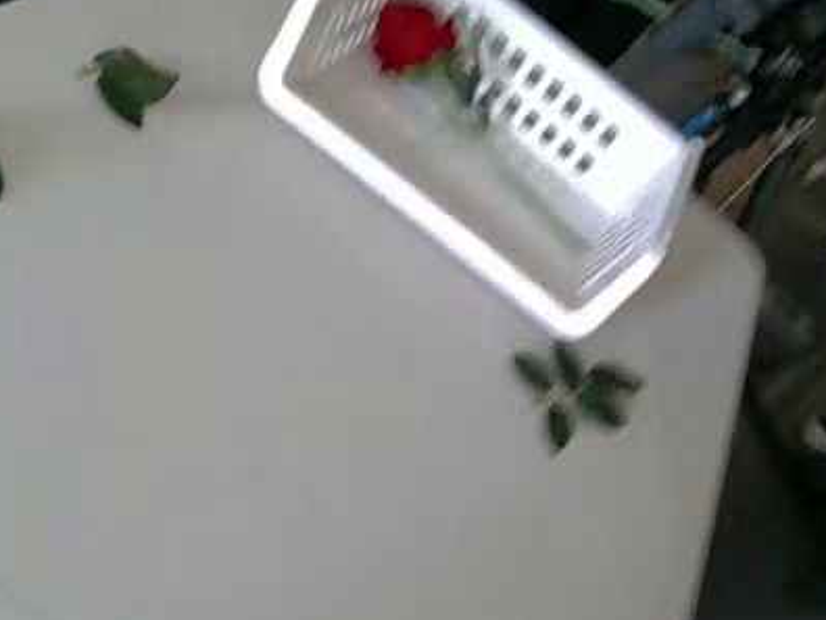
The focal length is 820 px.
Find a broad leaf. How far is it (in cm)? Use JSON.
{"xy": [126, 82], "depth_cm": 64.2}
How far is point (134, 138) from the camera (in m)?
0.64
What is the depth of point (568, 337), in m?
0.75
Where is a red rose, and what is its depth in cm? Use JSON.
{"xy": [401, 36], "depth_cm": 80.8}
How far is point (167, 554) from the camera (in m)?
0.47
